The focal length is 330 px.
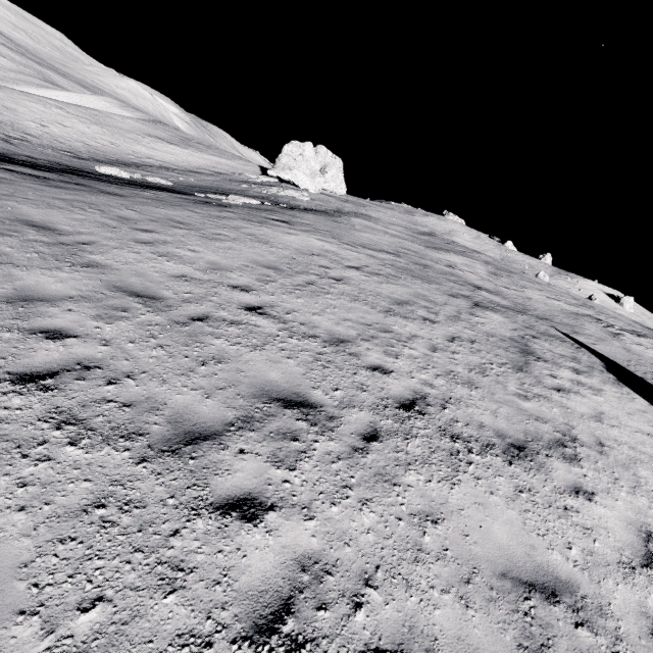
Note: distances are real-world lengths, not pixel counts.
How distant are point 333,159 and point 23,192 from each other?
161 ft

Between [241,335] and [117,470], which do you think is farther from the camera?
[241,335]

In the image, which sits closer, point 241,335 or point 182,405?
point 182,405

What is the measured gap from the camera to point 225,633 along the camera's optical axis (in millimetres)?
2766

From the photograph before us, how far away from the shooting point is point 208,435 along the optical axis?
172 inches

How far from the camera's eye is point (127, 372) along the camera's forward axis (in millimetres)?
4875

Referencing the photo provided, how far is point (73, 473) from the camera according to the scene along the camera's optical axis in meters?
3.45

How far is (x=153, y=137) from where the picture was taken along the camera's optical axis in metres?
47.0

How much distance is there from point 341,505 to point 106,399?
11.1 feet

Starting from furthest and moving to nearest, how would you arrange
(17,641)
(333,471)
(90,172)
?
(90,172), (333,471), (17,641)

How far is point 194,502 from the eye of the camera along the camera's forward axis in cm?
358

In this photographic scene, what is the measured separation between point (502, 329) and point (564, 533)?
28.1ft

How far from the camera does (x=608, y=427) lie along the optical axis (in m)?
8.23

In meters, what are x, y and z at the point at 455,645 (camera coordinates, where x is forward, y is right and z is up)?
(3.23, 1.28, -3.15)

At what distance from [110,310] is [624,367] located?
58.9 feet

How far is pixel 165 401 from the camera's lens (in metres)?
4.64

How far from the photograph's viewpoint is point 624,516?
18.4ft

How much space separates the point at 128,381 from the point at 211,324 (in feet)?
7.11

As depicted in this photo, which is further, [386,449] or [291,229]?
[291,229]

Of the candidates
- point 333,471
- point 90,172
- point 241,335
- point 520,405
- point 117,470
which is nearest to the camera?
point 117,470

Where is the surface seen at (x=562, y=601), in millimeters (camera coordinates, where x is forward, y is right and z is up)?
(3988, 2885, -3359)

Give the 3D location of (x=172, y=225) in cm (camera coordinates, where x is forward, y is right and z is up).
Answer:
(1110, -522, 342)

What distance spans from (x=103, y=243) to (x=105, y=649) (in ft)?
28.0
